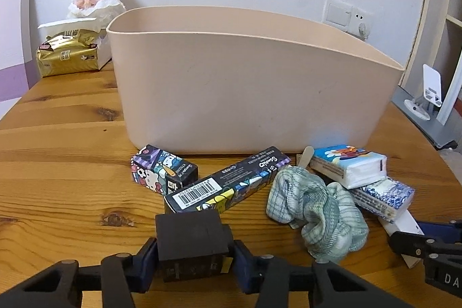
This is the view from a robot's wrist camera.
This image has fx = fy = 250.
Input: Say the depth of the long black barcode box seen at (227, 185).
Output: 7.1 in.
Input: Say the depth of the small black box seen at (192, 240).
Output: 5.3 in.
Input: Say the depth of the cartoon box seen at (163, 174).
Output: 7.4 in.
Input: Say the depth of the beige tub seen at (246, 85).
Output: 6.9 in.
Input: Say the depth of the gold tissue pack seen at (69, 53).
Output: 14.6 in.
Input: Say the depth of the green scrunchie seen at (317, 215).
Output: 5.3 in.
